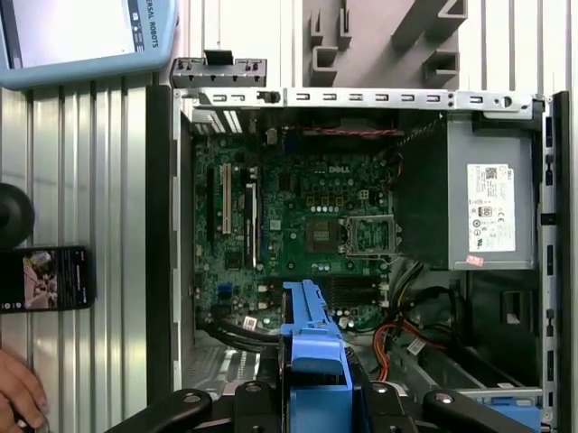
The straight-line distance between the screen at (x=82, y=37) and the motherboard at (x=298, y=226) is 349 mm.
The motherboard at (x=298, y=226) sits 449 mm from the camera.
Comparing the carrier at (x=312, y=346) and the spot at (x=223, y=196), the more distant object is the spot at (x=223, y=196).
From the viewpoint of this photo, the phone at (x=50, y=279) is 440 mm away.
The camera is separated from the spot at (x=27, y=69) by 425 mm.
